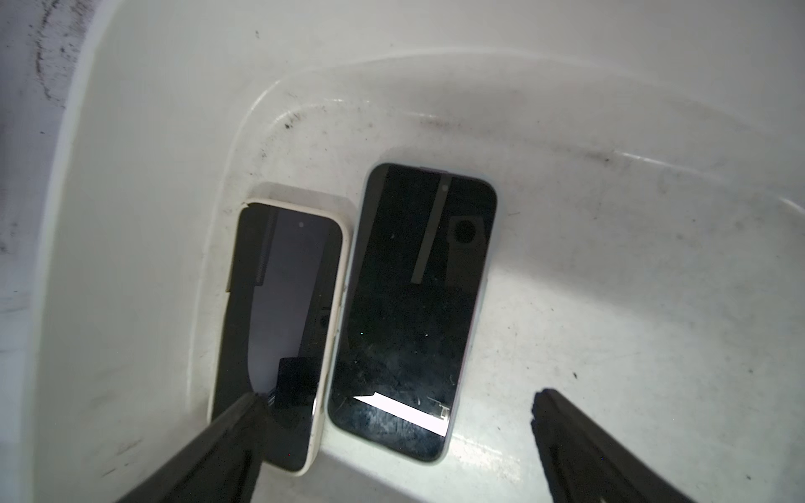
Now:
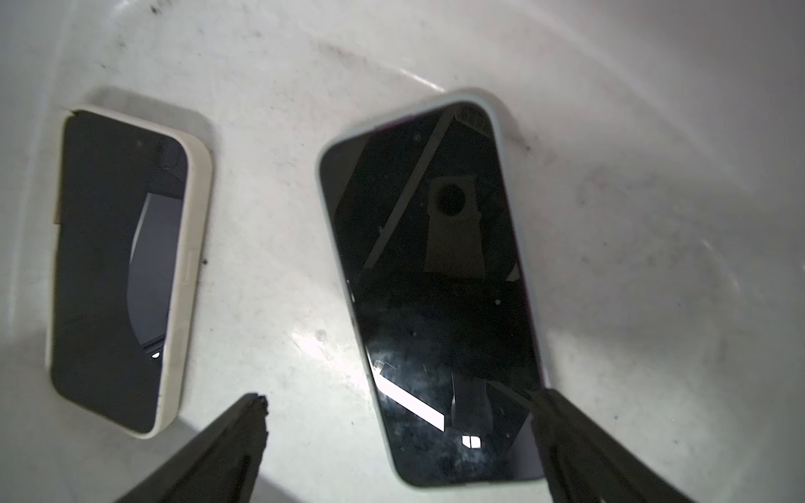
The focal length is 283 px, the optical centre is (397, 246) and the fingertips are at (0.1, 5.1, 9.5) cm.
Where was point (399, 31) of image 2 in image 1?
[489, 99]
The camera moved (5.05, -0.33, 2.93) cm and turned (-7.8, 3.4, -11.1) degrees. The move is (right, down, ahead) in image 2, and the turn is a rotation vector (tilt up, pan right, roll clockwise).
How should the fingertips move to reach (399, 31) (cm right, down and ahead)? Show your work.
Same point in image 1: (489, 99)
Lens distortion: small
With the camera's turn undone = (489, 99) rotated by (7.8, -3.4, 11.1) degrees = (509, 71)
Parallax in x = 509 - 399 = 110 px
Pixels from centre = 509 - 397 = 112 px
Depth = (focal length * move right - pixels from centre * move ahead) / parallax = (283 * 5.05 - 112 * 2.93) / 110 = (1429.15 - 328.16) / 110 = 1100.99 / 110 = 10.0 cm
Right of the camera ~ 0.1 cm
Down from the camera ~ -7.1 cm
From the fingertips = (right, down, depth) - fingertips = (0.1, -7.1, 10.0) - (0.1, 5.1, 9.5) = (0.0, -12.2, 0.5) cm
Would closing now pinch that exact spot? no
